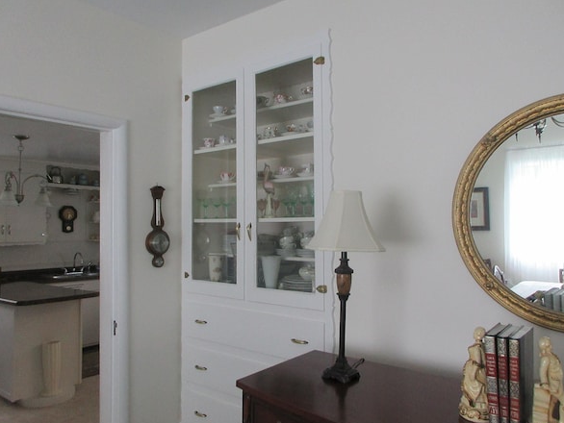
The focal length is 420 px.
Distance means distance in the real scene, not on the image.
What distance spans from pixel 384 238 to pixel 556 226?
0.63 meters

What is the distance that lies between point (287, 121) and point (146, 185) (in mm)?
929

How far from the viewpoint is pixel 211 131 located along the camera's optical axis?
99.2 inches

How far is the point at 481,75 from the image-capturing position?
1557 mm

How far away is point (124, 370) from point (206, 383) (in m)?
0.46

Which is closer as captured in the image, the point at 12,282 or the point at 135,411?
the point at 135,411

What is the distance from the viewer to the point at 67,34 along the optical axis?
7.01ft

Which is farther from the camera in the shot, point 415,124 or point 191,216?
point 191,216

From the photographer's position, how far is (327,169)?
195 centimetres

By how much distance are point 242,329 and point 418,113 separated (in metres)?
1.40

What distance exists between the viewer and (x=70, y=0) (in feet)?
7.04

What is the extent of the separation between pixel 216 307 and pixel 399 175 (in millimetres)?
1289

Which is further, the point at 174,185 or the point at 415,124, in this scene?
the point at 174,185

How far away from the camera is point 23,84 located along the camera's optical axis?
6.47 ft

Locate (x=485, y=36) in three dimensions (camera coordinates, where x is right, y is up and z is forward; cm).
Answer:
(76, 66, 155)

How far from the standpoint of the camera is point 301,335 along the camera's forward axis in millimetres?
1997

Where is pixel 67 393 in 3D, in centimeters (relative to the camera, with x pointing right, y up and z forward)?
(-191, -163, 375)

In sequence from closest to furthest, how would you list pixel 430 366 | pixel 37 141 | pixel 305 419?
pixel 305 419, pixel 430 366, pixel 37 141

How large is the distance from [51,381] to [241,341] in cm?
243

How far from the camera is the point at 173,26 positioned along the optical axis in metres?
2.48

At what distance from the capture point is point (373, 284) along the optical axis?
5.94 feet

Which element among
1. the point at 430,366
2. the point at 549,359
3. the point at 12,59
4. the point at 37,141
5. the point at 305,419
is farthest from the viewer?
the point at 37,141

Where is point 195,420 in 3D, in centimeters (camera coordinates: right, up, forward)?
(-51, -124, 246)
